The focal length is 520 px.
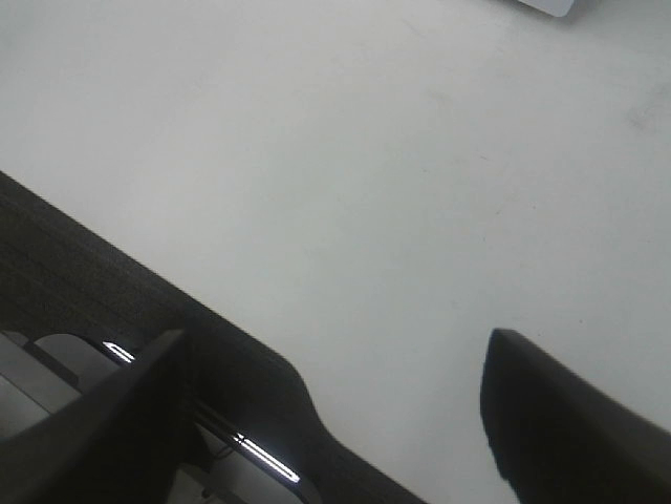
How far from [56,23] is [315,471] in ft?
1.350

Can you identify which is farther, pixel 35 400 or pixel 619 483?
pixel 35 400

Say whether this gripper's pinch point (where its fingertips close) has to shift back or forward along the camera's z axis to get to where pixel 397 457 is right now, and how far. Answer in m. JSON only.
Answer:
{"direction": "forward", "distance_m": 0.214}

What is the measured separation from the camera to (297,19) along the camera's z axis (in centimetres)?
42.7

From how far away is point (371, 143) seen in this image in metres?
0.394

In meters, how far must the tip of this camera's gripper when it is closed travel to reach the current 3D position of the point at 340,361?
0.239

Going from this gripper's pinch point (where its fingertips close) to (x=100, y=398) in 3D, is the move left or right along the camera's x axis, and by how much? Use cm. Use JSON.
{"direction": "left", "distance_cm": 3.8}

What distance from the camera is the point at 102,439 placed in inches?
3.00

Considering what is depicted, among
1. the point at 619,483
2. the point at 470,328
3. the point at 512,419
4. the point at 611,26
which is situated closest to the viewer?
the point at 619,483

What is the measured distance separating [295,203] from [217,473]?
0.189 meters

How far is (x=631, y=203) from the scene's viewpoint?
1.202 ft

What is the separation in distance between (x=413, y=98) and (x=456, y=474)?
0.864ft

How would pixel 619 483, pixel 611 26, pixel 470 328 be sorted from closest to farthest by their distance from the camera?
1. pixel 619 483
2. pixel 470 328
3. pixel 611 26

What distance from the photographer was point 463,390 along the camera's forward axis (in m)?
0.342

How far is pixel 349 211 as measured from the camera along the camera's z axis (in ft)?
1.248

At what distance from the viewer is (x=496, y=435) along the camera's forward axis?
0.112 meters

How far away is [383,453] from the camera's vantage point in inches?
13.22

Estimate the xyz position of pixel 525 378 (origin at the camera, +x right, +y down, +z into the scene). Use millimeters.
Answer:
(36, 28, 99)

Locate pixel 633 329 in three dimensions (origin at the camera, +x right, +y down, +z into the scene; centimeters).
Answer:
(19.4, 6.4, 34.4)

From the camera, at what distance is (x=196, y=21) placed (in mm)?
434

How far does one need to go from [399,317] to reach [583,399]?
270 mm

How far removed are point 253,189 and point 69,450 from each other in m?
0.327

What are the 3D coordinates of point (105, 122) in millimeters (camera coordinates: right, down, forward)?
(-182, -86, 416)

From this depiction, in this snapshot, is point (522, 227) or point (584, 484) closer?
point (584, 484)

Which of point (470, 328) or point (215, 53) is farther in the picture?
point (215, 53)

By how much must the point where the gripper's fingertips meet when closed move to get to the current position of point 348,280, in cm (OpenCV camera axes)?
(0.9, 0.4, 24.7)

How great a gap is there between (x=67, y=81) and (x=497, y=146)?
1.130 ft
